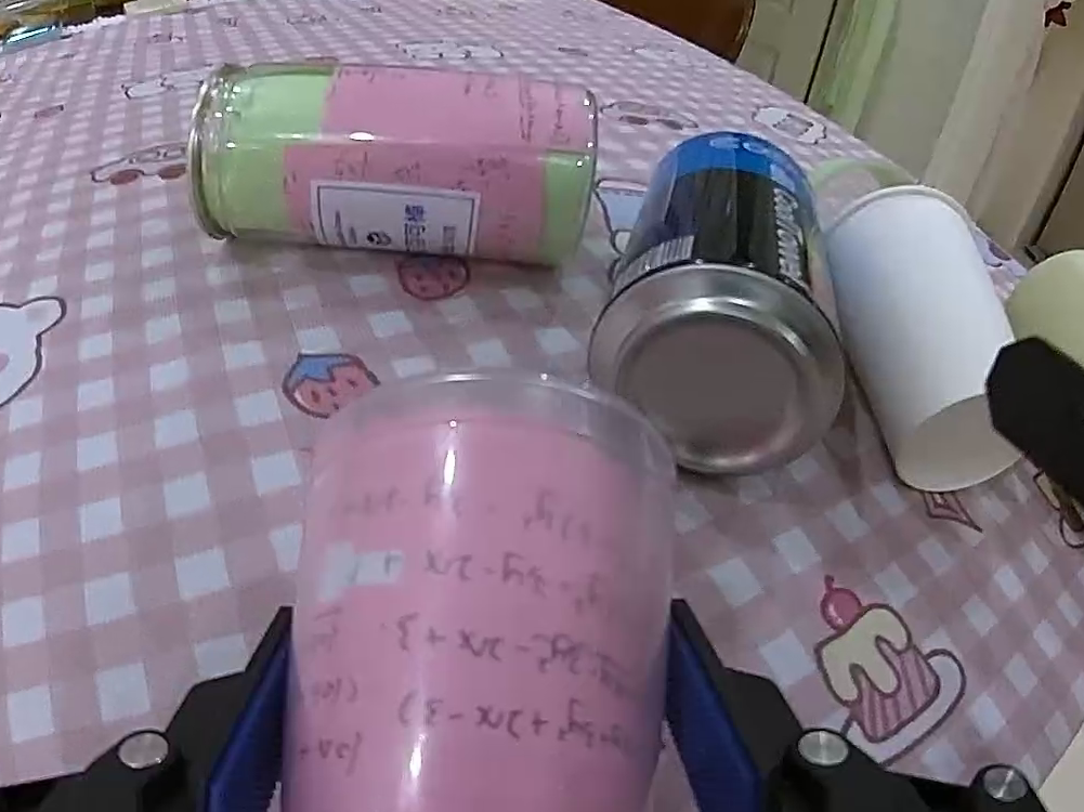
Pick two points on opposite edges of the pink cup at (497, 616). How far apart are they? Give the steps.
Real size ≈ 5.7 cm
Opposite edges: (295, 600), (665, 630)
Size in pixels = √((665 - 295)² + (630 - 600)²) = 371 px
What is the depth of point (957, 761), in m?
0.123
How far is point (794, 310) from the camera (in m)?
0.133
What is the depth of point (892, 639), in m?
0.147
